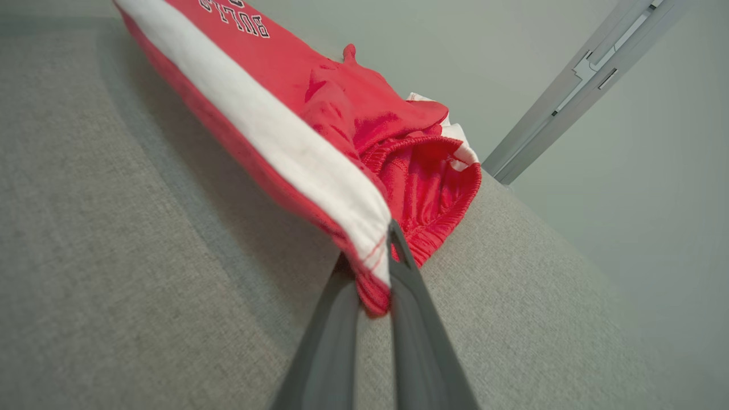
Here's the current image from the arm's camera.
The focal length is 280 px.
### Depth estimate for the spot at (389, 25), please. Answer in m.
It's 0.628 meters away.

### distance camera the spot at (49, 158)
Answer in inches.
It's about 5.2 inches away.

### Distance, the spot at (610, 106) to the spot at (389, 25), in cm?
Straight line: 45.8 centimeters.

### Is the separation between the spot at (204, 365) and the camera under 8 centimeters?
no

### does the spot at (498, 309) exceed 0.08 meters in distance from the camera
yes

